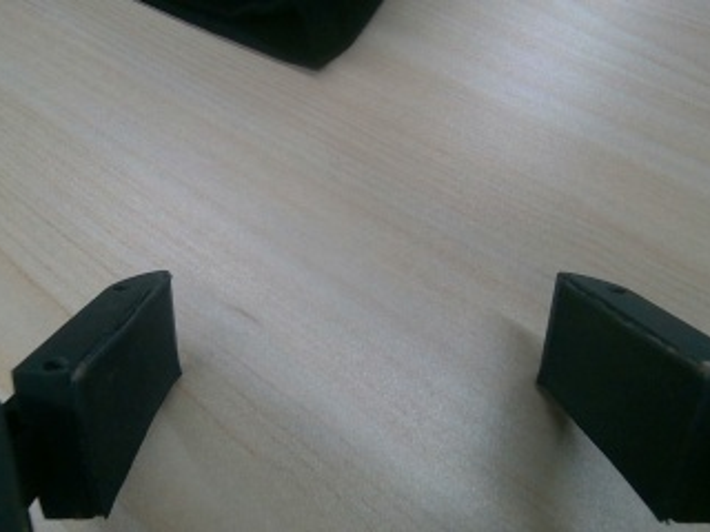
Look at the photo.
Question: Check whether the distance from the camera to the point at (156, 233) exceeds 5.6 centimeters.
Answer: yes

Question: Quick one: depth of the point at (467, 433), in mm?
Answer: approximately 103 millimeters

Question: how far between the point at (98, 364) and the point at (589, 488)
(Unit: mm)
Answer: approximately 95 millimeters

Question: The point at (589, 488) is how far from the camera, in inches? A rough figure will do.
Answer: approximately 4 inches

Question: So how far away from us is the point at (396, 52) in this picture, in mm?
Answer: approximately 154 millimeters

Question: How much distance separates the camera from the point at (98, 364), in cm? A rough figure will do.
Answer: approximately 6 centimeters

